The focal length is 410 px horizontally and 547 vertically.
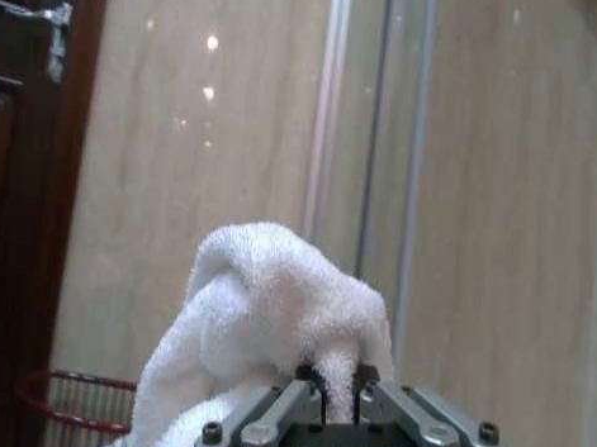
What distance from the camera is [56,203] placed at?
869mm

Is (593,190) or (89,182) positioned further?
(593,190)

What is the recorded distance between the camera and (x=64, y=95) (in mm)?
888

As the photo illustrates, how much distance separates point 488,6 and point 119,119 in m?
0.95

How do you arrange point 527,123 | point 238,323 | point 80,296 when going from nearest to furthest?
1. point 238,323
2. point 80,296
3. point 527,123

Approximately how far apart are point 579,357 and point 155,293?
1074 mm

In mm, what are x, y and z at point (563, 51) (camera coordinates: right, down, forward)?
(731, -357, 1115)

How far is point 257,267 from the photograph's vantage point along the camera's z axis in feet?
0.62

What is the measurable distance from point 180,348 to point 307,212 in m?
0.73

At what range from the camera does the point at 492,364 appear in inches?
39.88

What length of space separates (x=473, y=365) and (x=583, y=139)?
0.57 meters

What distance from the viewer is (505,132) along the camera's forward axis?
1067 millimetres

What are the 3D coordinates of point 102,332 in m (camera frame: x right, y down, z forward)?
(-0.413, 0.172, 0.875)

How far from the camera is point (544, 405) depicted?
1022 mm

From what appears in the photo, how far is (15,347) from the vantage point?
93.9cm

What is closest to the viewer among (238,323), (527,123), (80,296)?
(238,323)

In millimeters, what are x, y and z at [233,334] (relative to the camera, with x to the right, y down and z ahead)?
(-30, 39, 191)

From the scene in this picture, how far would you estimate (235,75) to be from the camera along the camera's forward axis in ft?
3.15

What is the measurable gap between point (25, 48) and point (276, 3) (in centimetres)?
58.4

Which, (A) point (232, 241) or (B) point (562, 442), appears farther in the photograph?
(B) point (562, 442)

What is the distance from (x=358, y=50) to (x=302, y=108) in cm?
17.6

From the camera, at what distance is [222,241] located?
21.2 cm

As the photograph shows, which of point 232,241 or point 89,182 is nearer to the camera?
point 232,241
